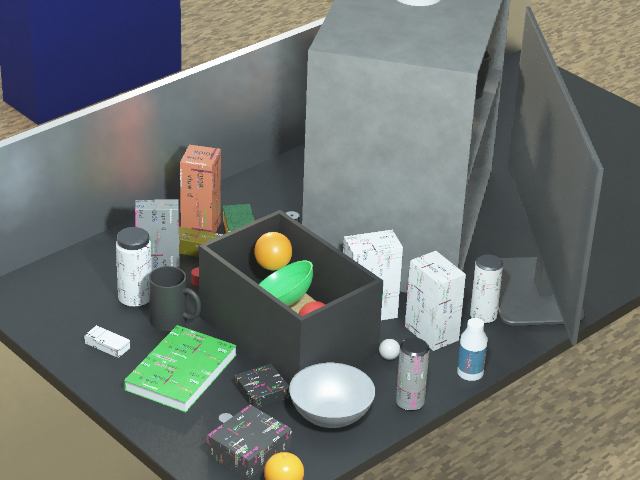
| the box at pixel [248, 441] distance to camera | 2.86 m |
| the bowl at pixel [289, 282] camera distance | 3.16 m |
| the monitor at pixel [549, 194] z distance from camera | 3.15 m |
| pixel [296, 401] vs pixel [492, 158] farther | pixel [492, 158] |
| depth at the book at pixel [180, 368] | 3.05 m |
| pixel [147, 366] z distance from camera | 3.05 m |
| pixel [410, 268] range from camera | 3.14 m |
| pixel [184, 317] camera range | 3.18 m |
